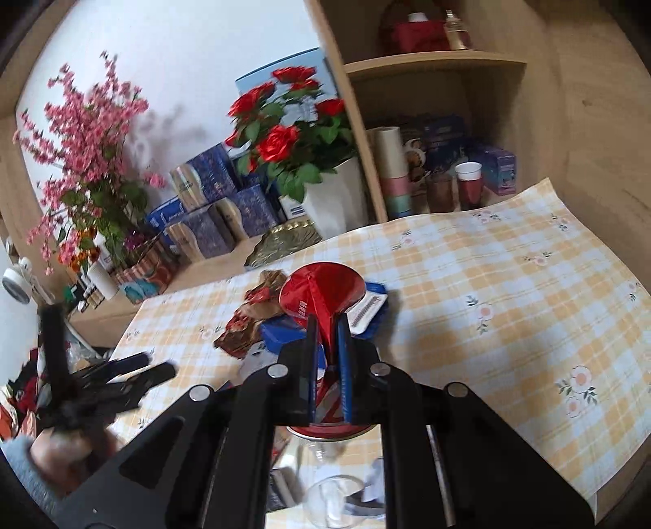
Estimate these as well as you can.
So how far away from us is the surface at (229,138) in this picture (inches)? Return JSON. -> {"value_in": 17.9}
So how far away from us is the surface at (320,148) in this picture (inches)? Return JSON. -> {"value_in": 17.5}
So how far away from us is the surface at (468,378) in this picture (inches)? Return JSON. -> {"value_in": 9.1}
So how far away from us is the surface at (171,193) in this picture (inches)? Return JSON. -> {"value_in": 34.9}
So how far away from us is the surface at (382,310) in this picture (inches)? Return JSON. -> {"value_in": 12.5}
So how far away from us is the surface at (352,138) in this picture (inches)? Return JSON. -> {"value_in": 18.1}
